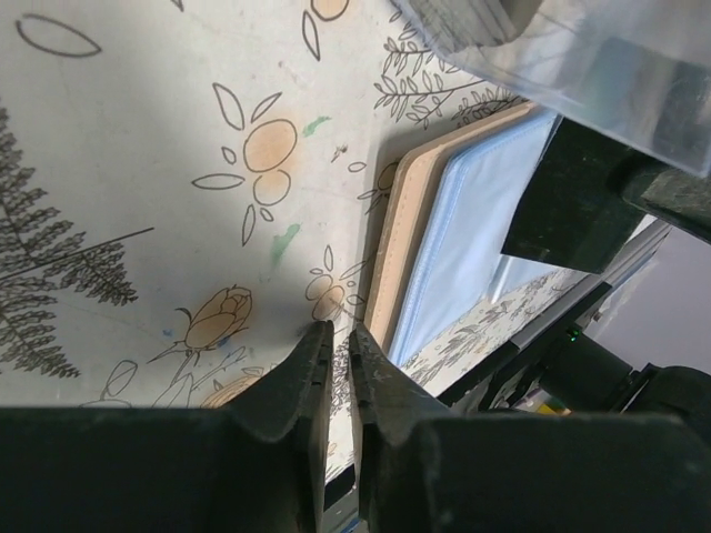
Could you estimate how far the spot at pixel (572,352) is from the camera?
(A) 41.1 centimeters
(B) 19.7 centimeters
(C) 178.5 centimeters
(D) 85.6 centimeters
(A)
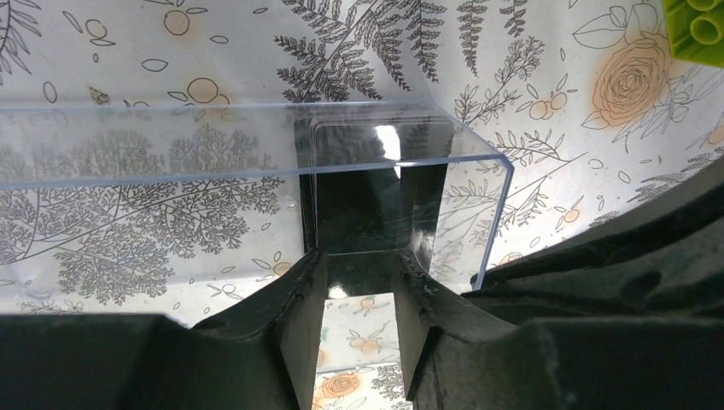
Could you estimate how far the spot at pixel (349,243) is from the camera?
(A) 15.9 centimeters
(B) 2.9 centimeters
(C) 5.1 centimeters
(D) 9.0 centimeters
(A)
